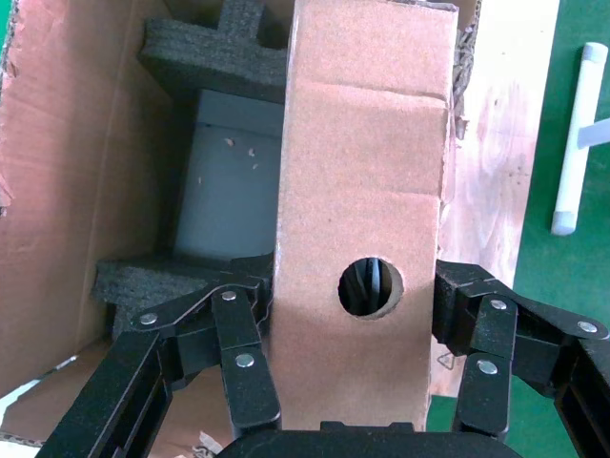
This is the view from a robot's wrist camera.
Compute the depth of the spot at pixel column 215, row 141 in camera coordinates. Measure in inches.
About 20.4 inches.
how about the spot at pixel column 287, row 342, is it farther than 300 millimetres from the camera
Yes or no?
No.
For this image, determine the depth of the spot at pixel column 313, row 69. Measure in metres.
About 0.126 metres.
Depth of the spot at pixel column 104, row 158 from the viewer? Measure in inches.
About 15.9 inches.
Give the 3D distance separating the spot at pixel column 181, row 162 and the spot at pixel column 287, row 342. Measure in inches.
About 17.9 inches.
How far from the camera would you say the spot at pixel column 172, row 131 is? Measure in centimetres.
About 54.3 centimetres.
